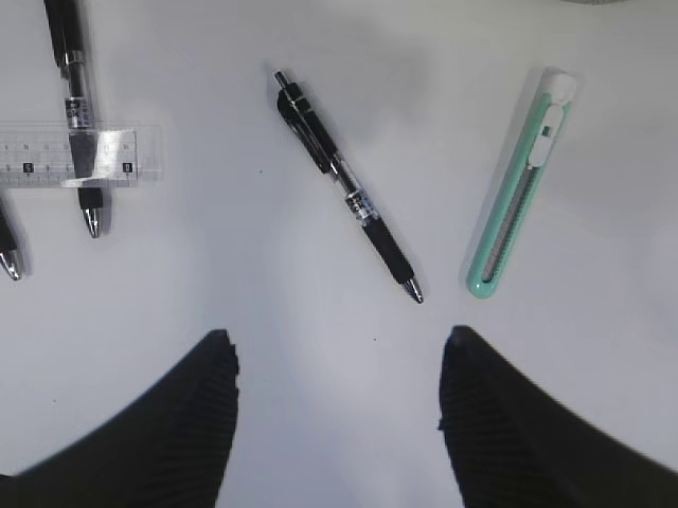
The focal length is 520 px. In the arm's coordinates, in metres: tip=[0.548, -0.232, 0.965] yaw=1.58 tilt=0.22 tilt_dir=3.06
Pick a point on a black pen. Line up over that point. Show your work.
Black pen: at (344, 185)
Where the gripper would land: (323, 216)
Gap right in the picture ≈ 0.012 m
Gap up in the picture ≈ 0.018 m
Picture right, in the arm's axes = (cos(yaw), sin(yaw)) = (cos(1.58), sin(1.58)) = (-0.009, 1.000)
Picture up, in the arm's axes = (-sin(yaw), cos(yaw)) = (-1.000, -0.009)
Move = gap right · picture right + gap up · picture up = 0.012 · (-0.009, 1.000) + 0.018 · (-1.000, -0.009) = (-0.018, 0.012) m
New position = tip + move = (0.548, -0.232) + (-0.018, 0.012) = (0.530, -0.220) m
Distance to move = √((-0.018)² + 0.012²) = 0.022 m
Lined up to begin with (within 0.02 m)? 0.022 ≥ 0.02, so no
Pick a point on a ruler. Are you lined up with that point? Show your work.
Ruler: at (42, 158)
Where the gripper would land: (323, 216)
Gap right in the picture ≈ -0.144 m
Gap up in the picture ≈ 0.032 m
Picture right, in the arm's axes = (cos(yaw), sin(yaw)) = (cos(1.58), sin(1.58)) = (-0.009, 1.000)
Picture up, in the arm's axes = (-sin(yaw), cos(yaw)) = (-1.000, -0.009)
Move = gap right · picture right + gap up · picture up = -0.144 · (-0.009, 1.000) + 0.032 · (-1.000, -0.009) = (-0.031, -0.144) m
New position = tip + move = (0.548, -0.232) + (-0.031, -0.144) = (0.517, -0.376) m
Distance to move = √((-0.031)² + (-0.144)²) = 0.147 m
Lined up (within 0.02 m)? 0.147 ≥ 0.02, so no
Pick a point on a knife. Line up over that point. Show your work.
Knife: at (519, 202)
Where the gripper would land: (323, 216)
Gap right in the picture ≈ 0.107 m
Gap up in the picture ≈ 0.009 m
Picture right, in the arm's axes = (cos(yaw), sin(yaw)) = (cos(1.58), sin(1.58)) = (-0.009, 1.000)
Picture up, in the arm's axes = (-sin(yaw), cos(yaw)) = (-1.000, -0.009)
Move = gap right · picture right + gap up · picture up = 0.107 · (-0.009, 1.000) + 0.009 · (-1.000, -0.009) = (-0.010, 0.107) m
New position = tip + move = (0.548, -0.232) + (-0.010, 0.107) = (0.538, -0.125) m
Distance to move = √((-0.010)² + 0.107²) = 0.107 m
Lined up to begin with (within 0.02 m)? 0.107 ≥ 0.02, so no
